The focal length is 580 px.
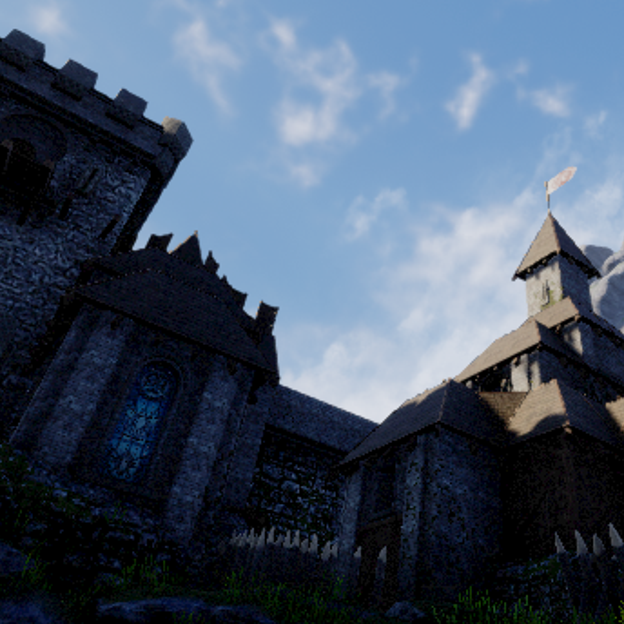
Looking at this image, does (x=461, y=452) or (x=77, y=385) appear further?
(x=461, y=452)

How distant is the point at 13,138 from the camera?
26938 mm

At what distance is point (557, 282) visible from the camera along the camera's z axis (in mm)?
35309

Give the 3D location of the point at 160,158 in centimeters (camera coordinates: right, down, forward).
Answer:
(-733, -776, 2951)

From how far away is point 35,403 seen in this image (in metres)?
17.7

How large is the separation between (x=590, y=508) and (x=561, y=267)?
69.7 feet

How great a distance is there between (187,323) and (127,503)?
589cm

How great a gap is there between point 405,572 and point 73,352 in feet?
40.0

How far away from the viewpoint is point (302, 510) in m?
33.9

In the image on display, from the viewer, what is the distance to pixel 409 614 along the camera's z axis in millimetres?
14173

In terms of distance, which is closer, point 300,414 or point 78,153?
point 78,153

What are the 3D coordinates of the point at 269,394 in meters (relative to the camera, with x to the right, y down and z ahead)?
(-1.76, 3.67, 28.00)

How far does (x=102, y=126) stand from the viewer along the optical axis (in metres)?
28.8

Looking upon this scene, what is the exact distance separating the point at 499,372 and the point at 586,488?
9.89m

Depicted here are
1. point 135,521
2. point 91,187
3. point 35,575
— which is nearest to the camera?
point 35,575

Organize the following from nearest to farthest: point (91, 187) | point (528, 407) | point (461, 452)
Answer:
point (461, 452) < point (528, 407) < point (91, 187)

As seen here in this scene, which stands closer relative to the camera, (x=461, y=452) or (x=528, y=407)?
(x=461, y=452)

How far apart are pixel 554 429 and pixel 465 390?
5.13m

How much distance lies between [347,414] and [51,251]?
19608 mm

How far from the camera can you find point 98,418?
18.3 metres

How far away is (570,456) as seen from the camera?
18541mm

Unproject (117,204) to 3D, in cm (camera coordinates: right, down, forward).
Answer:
(-882, -516, 2803)

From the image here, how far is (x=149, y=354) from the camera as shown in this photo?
19.7m
